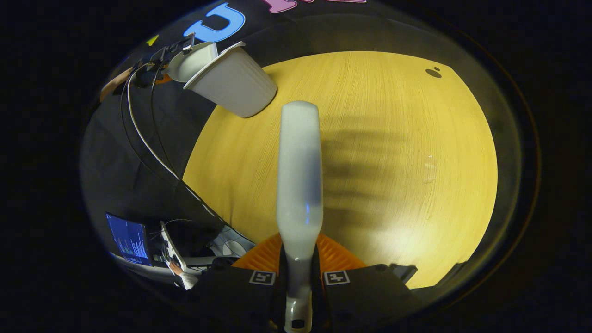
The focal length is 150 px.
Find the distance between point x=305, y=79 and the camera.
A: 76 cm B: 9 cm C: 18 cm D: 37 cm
D: 37 cm
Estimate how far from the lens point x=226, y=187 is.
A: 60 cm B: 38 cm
B: 38 cm
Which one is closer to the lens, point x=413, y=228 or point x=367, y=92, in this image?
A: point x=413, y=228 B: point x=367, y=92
A: point x=413, y=228
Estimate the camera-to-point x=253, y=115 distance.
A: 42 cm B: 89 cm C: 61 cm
A: 42 cm
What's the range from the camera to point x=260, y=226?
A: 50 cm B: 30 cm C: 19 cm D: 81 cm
B: 30 cm
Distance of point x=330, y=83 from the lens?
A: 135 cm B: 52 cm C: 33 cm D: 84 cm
C: 33 cm
